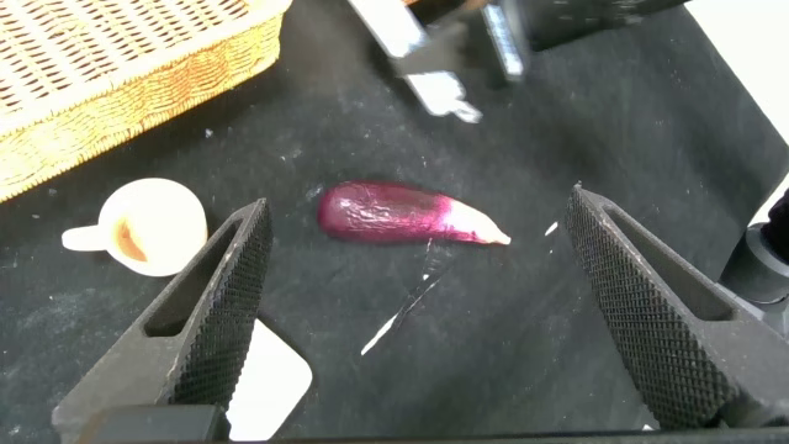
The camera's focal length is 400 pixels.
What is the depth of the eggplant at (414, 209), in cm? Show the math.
True size ≈ 4.0 cm
Endpoints: (413, 240), (416, 188)
Size in the image = √((416 − 413)² + (240 − 188)²) = 52 px
Depth = focal length × true size / size in the image = 400 × 4.0 / 52 = 30.8 cm
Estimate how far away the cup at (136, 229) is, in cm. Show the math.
True size ≈ 5.4 cm
Endpoints: (124, 266), (154, 178)
Size in the image = √((154 − 124)² + (266 − 178)²) = 93 px
Depth = focal length × true size / size in the image = 400 × 5.4 / 93 = 23.2 cm
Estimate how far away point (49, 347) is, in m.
0.227
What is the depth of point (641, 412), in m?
0.371
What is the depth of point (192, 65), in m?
0.259
